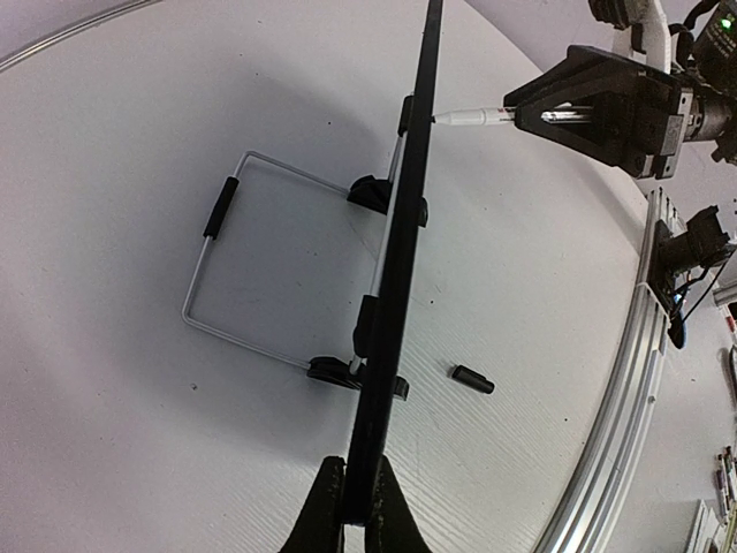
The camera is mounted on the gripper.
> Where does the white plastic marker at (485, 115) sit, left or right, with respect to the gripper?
Right
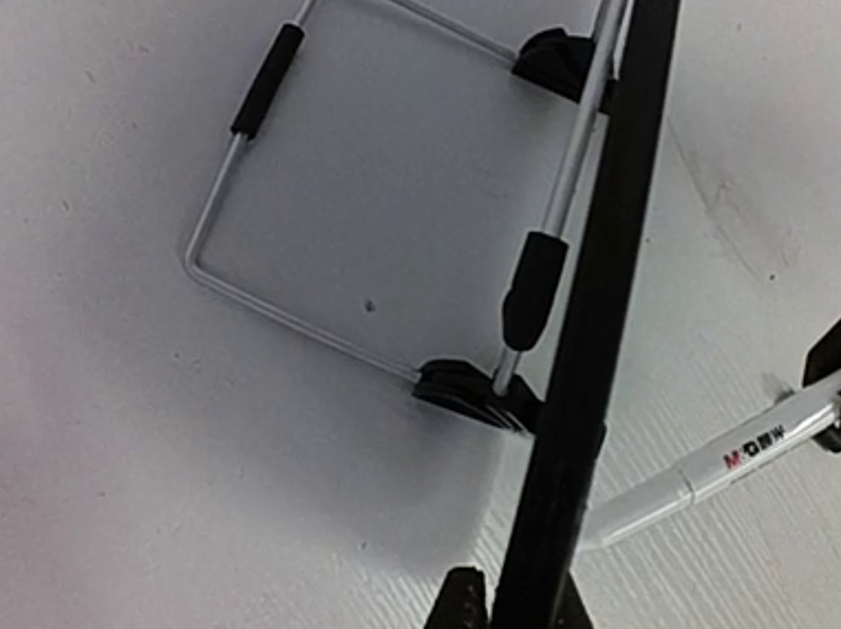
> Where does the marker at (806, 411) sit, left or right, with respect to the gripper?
Right
